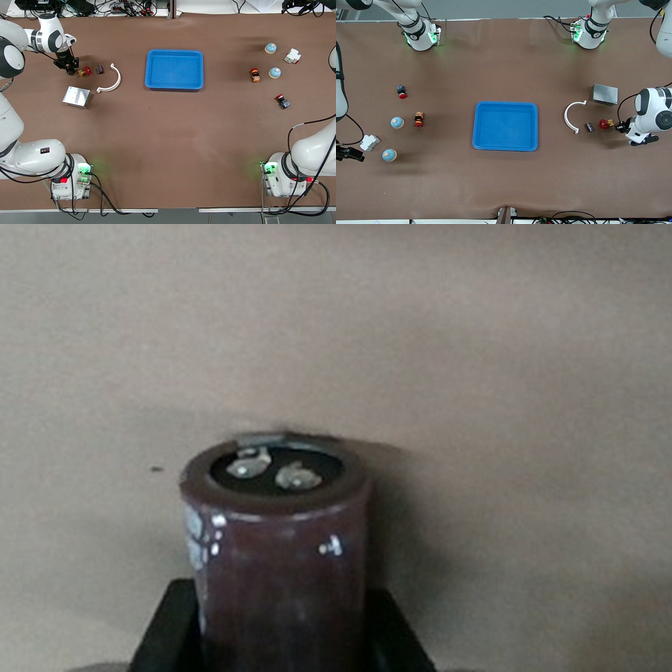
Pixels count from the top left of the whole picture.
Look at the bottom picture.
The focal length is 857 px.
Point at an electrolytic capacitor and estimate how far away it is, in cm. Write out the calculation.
Location: (276, 659)
Endpoints: (204, 642), (364, 642)
Size in the image = 364 - 204 = 160 px
Physical size ~ 2.5 cm
Distance = focal length * physical size / size in the image = 857 * 2.5 / 160 = 13.4 cm
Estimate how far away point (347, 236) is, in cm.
13.5
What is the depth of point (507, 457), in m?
0.14
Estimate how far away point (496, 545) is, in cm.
14.8
